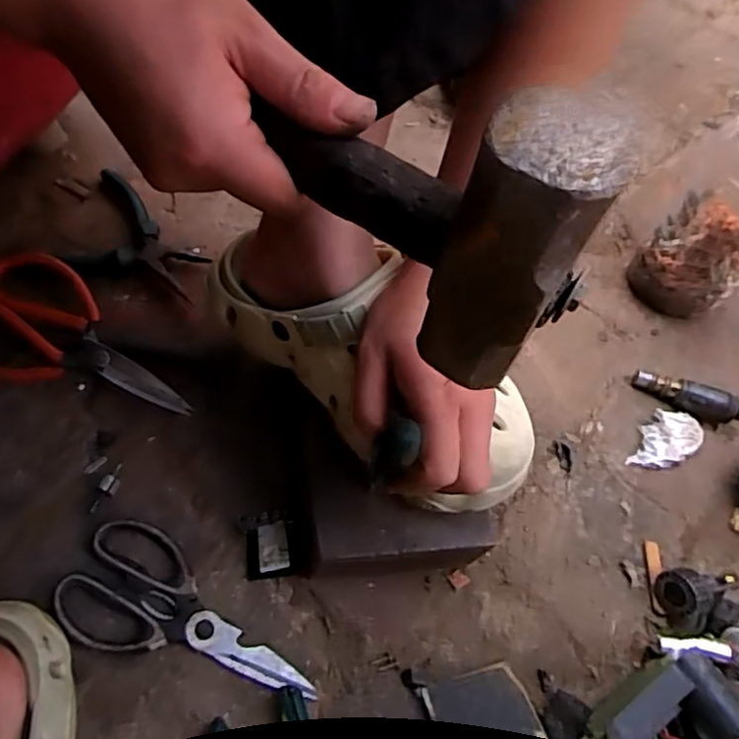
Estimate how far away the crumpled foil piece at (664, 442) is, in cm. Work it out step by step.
Endpoints: (625, 463), (704, 431)
Actual size ≈ 7.2 cm
Apparent size = sqrt((704 - 625)^2 + (463 - 431)^2) = 85 px
Focal length ≈ 610 px
Distance from the camera = focal length * actual size / apparent size = 610 * 7.2 / 85 = 51.7 cm
